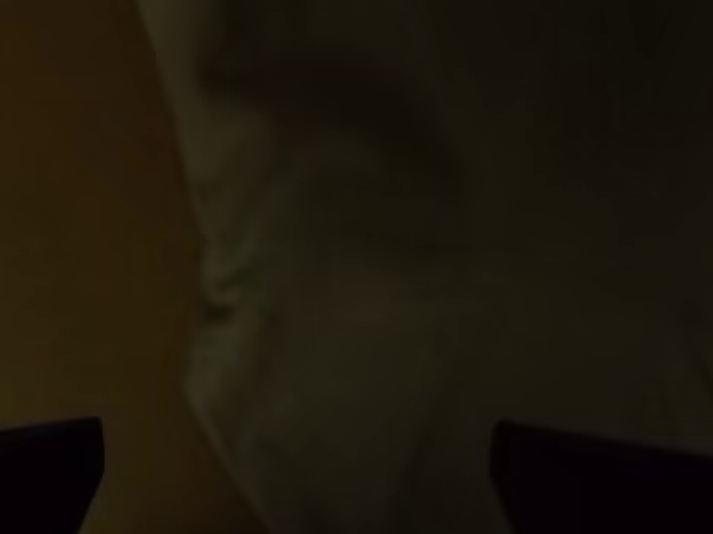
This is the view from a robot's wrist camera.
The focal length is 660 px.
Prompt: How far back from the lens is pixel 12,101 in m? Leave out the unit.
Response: 0.184

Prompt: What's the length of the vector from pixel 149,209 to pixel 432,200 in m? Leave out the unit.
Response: 0.088

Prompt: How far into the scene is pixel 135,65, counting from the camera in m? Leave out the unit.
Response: 0.192

